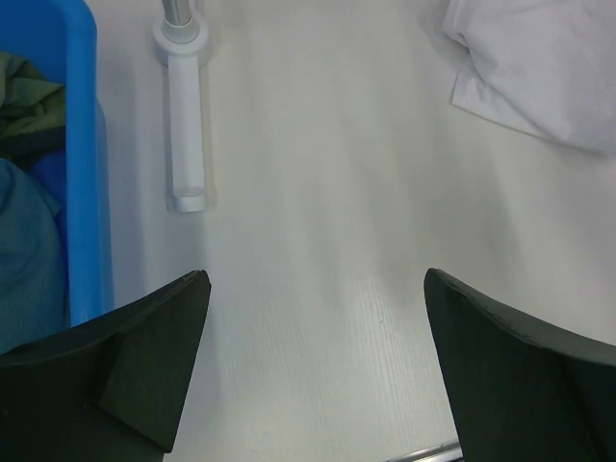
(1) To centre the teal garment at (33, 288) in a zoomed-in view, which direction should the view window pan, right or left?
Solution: left
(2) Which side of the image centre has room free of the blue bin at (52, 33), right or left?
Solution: right
